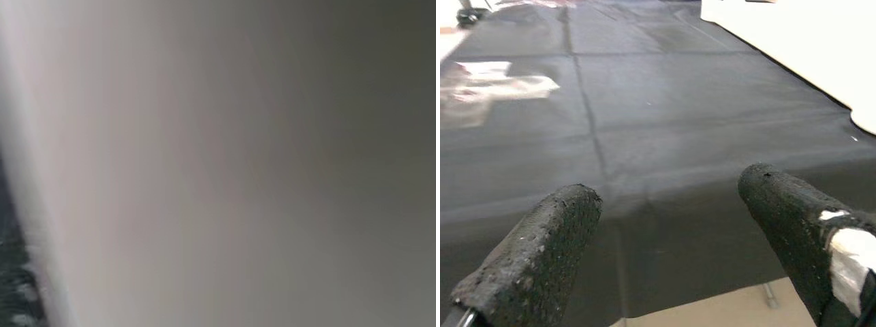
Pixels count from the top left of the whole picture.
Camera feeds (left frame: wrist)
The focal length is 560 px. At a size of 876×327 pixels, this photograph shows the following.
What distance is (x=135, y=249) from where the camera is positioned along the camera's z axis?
6.5cm

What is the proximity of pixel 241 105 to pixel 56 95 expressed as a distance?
0.020m

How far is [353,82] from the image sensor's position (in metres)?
0.054

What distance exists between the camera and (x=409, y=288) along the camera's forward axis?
0.065 metres

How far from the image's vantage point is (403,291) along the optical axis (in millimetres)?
65

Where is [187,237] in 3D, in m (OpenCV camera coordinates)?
(-0.003, 0.008, 0.063)

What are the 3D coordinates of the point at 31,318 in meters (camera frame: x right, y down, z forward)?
(-0.022, 0.018, 0.063)

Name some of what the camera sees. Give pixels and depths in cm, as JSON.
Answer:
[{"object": "leg", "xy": [266, 156], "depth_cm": 5.8}]

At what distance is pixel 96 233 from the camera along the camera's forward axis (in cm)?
6.6

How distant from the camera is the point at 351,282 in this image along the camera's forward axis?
0.064 meters

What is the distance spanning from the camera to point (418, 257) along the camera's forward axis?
0.063 meters

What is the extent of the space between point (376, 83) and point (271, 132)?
11mm

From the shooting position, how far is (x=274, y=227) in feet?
0.201

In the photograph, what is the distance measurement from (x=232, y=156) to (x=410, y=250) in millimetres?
22
